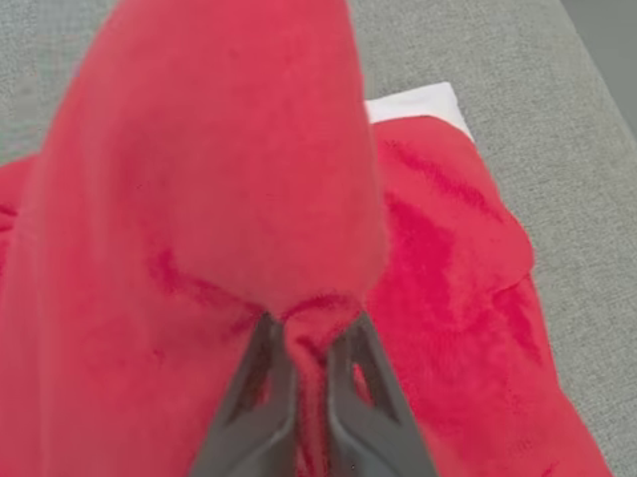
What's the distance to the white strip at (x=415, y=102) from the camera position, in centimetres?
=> Around 26.8 cm.
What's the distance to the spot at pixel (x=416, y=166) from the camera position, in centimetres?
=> Around 24.6 cm.
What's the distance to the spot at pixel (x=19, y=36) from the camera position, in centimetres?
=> Around 29.1 cm.
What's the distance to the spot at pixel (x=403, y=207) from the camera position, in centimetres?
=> Around 23.8 cm.
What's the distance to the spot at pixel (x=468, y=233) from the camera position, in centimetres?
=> Around 23.8 cm.
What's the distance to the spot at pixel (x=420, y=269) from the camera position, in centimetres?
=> Around 23.5 cm.
